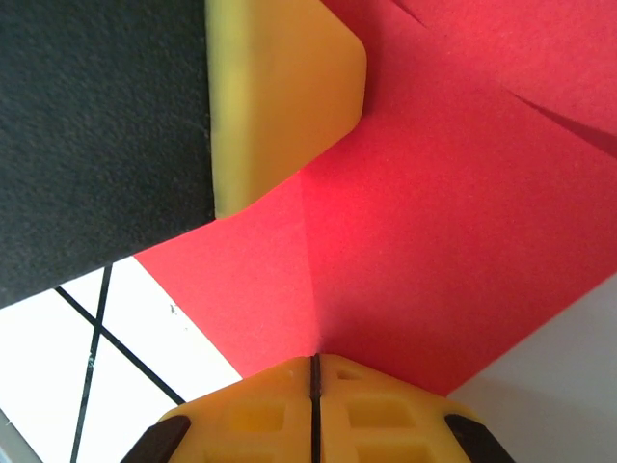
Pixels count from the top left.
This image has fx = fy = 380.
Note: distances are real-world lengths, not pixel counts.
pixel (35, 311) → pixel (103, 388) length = 2.0 in
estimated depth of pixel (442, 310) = 3.1 in
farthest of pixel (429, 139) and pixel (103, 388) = pixel (103, 388)
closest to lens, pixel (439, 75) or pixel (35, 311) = pixel (439, 75)
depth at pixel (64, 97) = 1.6 in
